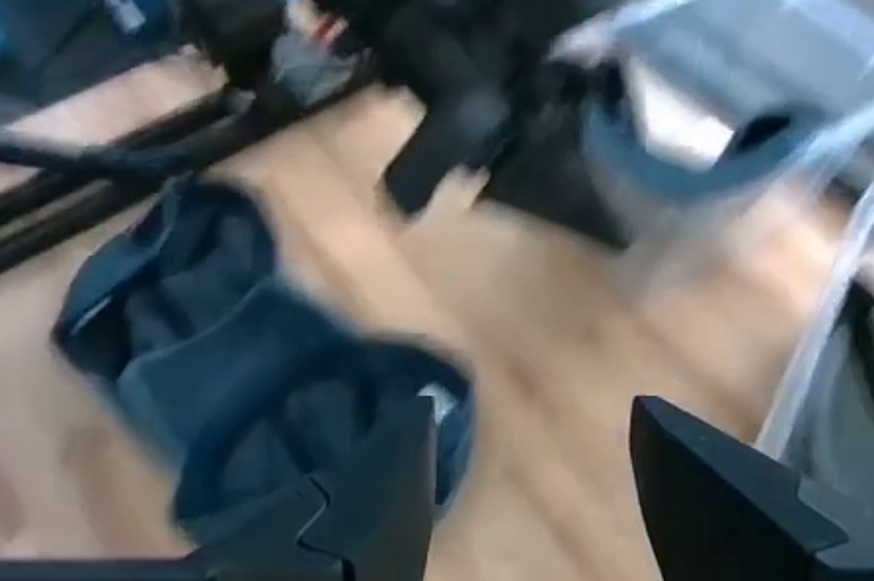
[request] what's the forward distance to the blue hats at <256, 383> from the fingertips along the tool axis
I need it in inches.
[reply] The approach depth from the fingertips to the blue hats at <256, 383> is about 13.4 inches.
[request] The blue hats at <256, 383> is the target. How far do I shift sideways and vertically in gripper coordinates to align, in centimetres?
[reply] The in-plane displacement from the gripper axis to the blue hats at <256, 383> amounts to 18.7 centimetres to the left and 15.5 centimetres down.
